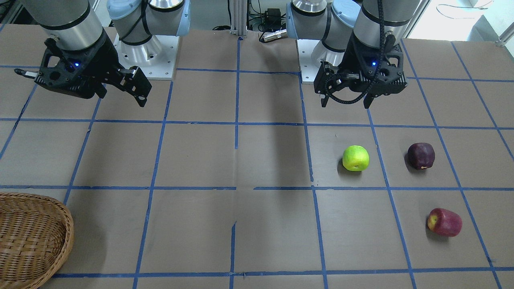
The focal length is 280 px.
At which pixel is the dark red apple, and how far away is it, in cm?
(420, 155), 87.1 cm
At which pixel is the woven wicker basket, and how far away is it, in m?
(37, 232), 0.743 m
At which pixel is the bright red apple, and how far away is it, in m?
(444, 222), 0.762 m
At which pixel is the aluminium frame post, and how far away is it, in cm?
(238, 7), 109.1 cm
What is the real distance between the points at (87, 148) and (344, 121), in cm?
86.4
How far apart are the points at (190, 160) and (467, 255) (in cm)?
85.4
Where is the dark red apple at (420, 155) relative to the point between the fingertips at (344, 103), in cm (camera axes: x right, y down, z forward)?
32.1, 12.0, 27.1
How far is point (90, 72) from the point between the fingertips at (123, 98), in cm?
13.0
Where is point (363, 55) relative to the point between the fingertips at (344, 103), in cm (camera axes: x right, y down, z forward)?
-1.5, -5.5, -14.9
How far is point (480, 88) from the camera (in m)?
1.100
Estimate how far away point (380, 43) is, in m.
0.429
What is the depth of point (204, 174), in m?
0.869
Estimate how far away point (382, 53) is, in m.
0.450
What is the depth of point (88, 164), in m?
0.870
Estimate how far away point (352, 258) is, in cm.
76.7
